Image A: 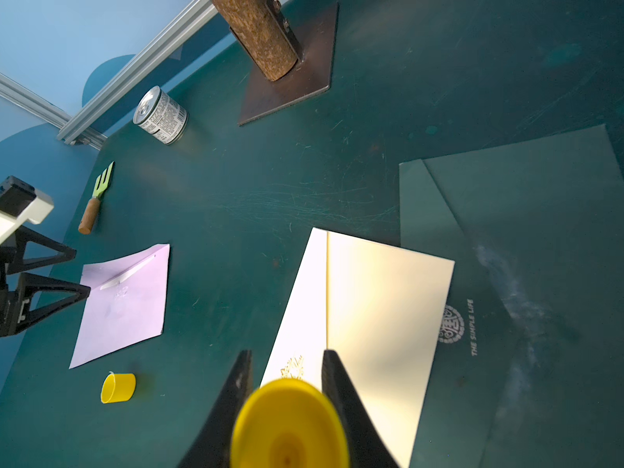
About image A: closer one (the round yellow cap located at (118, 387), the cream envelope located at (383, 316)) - the cream envelope
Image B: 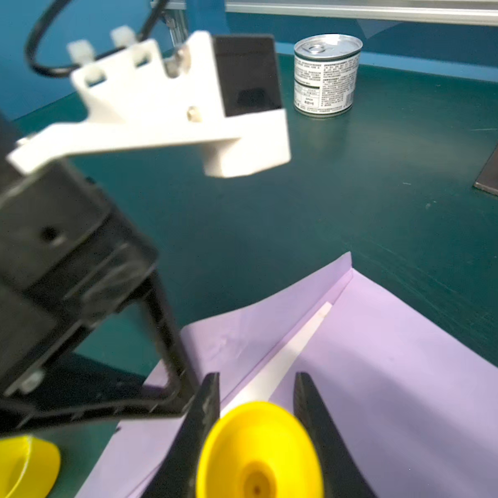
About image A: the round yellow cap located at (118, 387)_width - 37 millimeters
